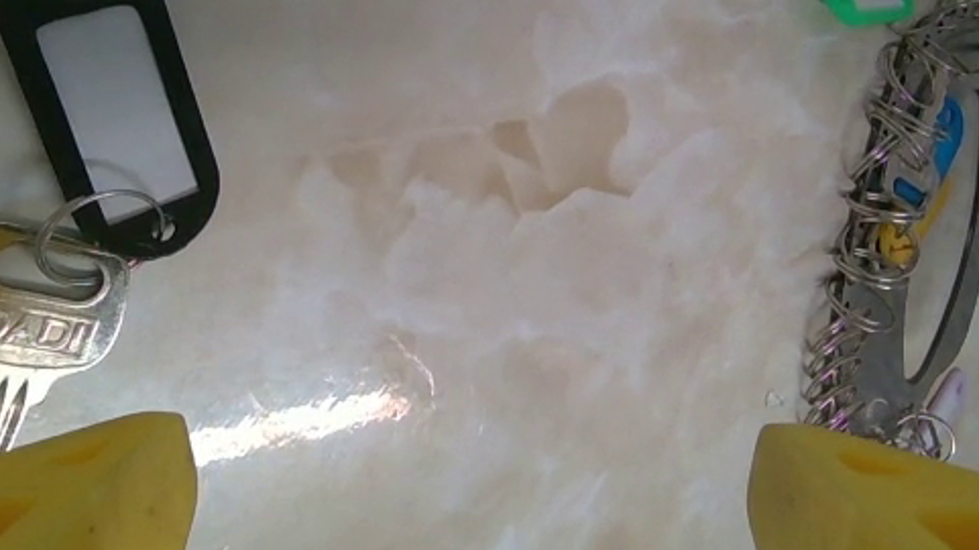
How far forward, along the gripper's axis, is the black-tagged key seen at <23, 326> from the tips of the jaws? Counting only the direction the gripper points, the black-tagged key seen at <23, 326> is ahead of the jaw tips by 23 mm.
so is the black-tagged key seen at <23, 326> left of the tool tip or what Yes.
